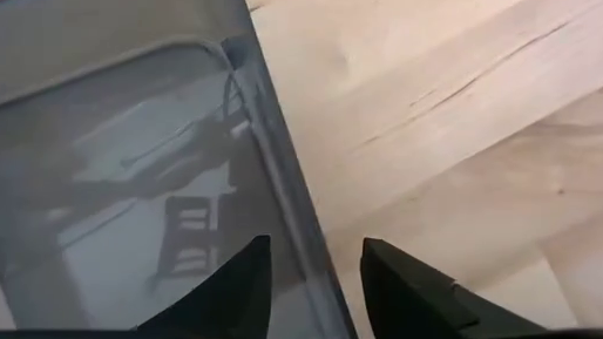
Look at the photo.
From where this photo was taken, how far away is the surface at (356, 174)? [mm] 150 mm
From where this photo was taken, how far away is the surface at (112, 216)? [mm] 143 mm
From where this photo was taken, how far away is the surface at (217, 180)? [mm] 146 mm
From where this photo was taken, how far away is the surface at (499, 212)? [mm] 154 mm
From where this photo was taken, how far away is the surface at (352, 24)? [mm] 149 mm
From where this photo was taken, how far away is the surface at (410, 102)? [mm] 151 mm
